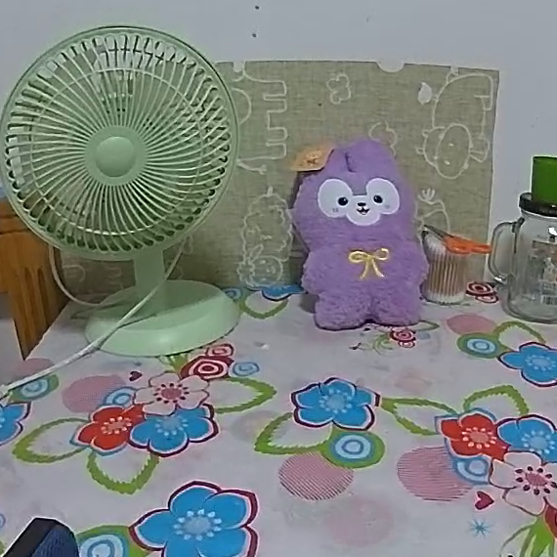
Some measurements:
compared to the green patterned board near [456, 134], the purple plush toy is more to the left in this shot.
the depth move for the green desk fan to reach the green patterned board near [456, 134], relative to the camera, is farther
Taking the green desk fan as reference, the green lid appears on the right side in the photo.
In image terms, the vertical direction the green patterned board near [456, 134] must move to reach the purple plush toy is down.
